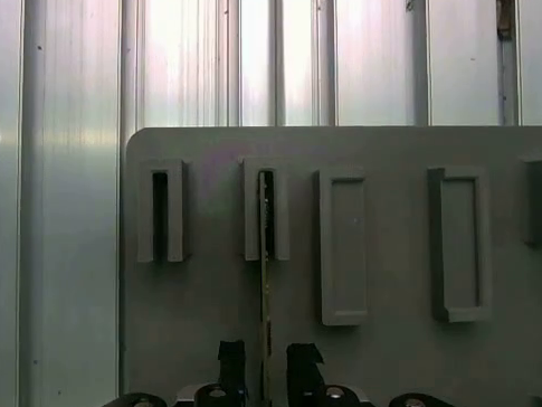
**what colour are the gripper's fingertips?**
black

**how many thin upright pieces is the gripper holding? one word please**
one

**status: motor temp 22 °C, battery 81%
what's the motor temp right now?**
22 °c

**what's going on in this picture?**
a gripper is holding a thin upright piece in front of a grey board with raised rectangular slots, with shiny metal panels behind it.

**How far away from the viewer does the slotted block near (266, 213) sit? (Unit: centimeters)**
15.6 centimeters

